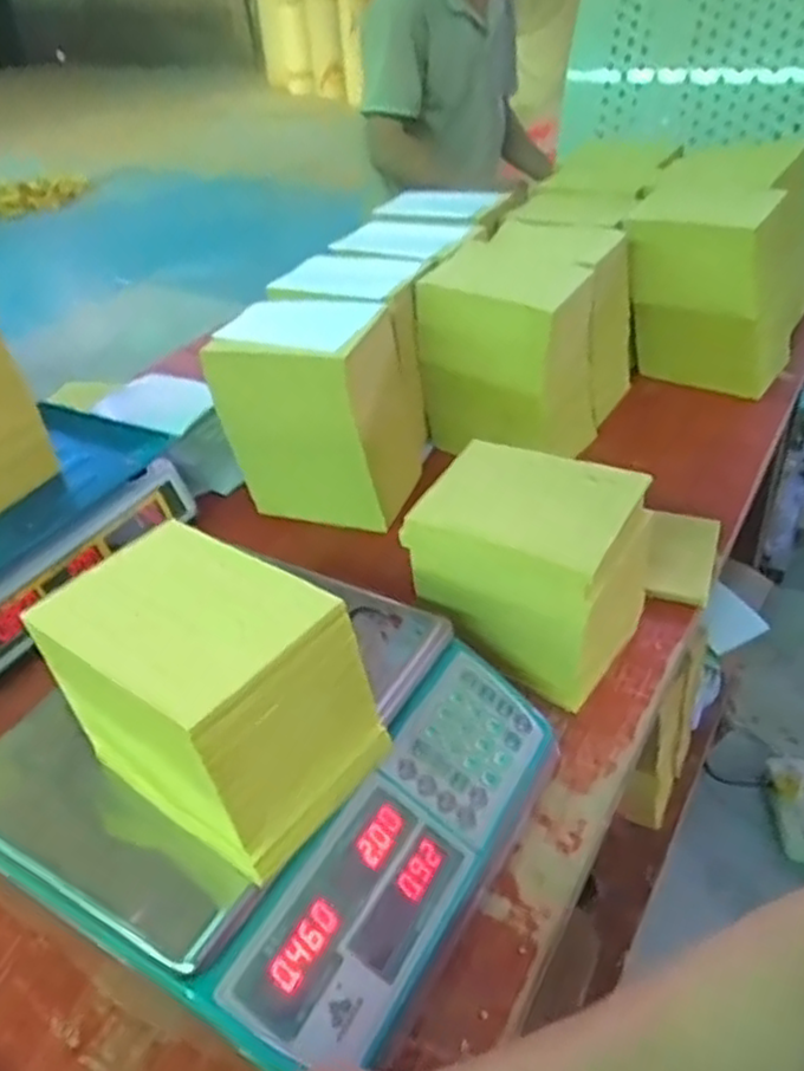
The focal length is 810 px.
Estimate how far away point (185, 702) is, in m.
0.447
